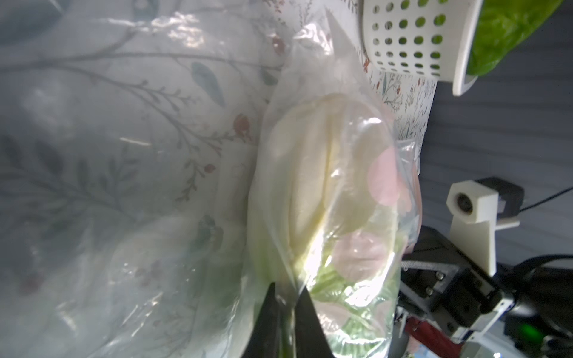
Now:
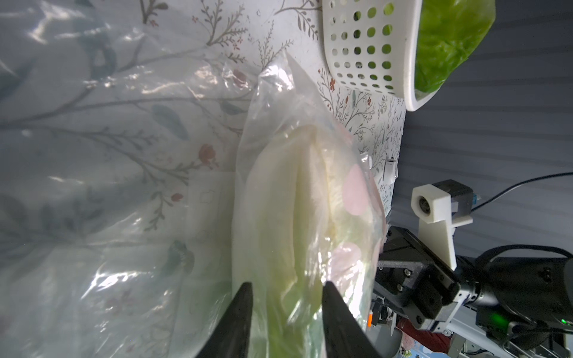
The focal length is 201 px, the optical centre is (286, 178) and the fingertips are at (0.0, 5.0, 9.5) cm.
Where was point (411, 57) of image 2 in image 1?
[472, 26]
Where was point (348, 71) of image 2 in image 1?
[388, 49]
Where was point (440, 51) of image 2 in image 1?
[497, 27]
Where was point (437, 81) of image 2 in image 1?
[489, 61]
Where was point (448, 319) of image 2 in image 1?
[485, 329]
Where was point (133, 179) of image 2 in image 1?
[168, 142]
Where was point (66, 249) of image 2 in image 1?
[100, 210]
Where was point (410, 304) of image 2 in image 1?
[439, 309]
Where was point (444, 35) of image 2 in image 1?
[505, 7]
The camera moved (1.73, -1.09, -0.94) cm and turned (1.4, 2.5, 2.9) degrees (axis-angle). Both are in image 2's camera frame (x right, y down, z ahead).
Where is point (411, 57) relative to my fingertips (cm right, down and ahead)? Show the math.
In image 1: (472, 26)
Lens distortion: small
Without the rotation = (472, 26) rotated by (-1.4, -2.5, -2.9) degrees = (446, 31)
Parallax in x = 446 - 411 = 35 px
Pixels from centre = 446 - 286 = 160 px
Depth = (focal length × move right - pixels from centre × move ahead) / parallax = (201 × 1.73 - 160 × (-0.94)) / 35 = (347.73 - (-150.4)) / 35 = 498.13 / 35 = 14.2 cm
Right of the camera ≈ 8.9 cm
Down from the camera ≈ -8.0 cm
From the fingertips = (right, down, depth) - fingertips = (8.9, -8.0, 14.2) - (0.0, 5.0, 9.5) = (8.9, -13.0, 4.7) cm
Would the fingertips close on that exact spot? no
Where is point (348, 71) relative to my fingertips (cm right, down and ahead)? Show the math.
In image 1: (388, 49)
Lens distortion: small
Without the rotation = (388, 49) rotated by (-1.4, -2.5, -2.9) degrees = (370, 54)
Parallax in x = 370 - 348 = 22 px
Pixels from centre = 370 - 286 = 84 px
Depth = (focal length × move right - pixels from centre × move ahead) / parallax = (201 × 1.73 - 84 × (-0.94)) / 22 = (347.73 - (-78.96)) / 22 = 426.69 / 22 = 19.4 cm
Right of the camera ≈ 6.0 cm
Down from the camera ≈ -9.7 cm
From the fingertips = (right, down, depth) - fingertips = (6.0, -9.7, 19.4) - (0.0, 5.0, 9.5) = (6.0, -14.7, 9.9) cm
Would the fingertips close on that exact spot? no
